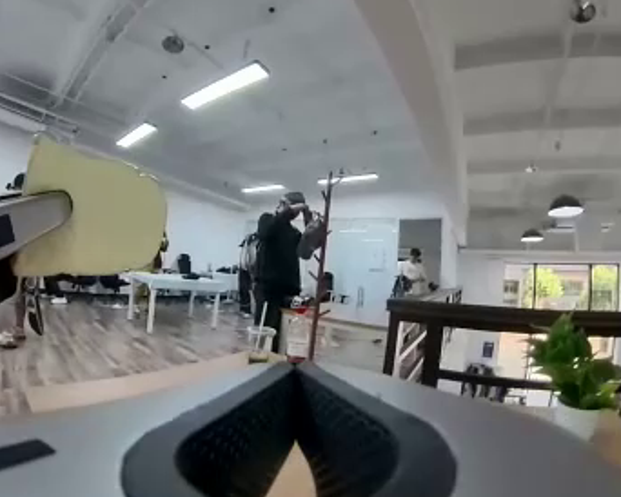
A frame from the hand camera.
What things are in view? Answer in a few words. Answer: People, white table, coat rack, cup, potted plant, railing, ceiling lights
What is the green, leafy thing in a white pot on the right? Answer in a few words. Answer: A potted plant
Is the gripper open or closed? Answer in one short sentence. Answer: The black fingers at the bottom of the view look closed, with their tips meeting.
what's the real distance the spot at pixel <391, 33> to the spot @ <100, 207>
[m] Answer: 1.3
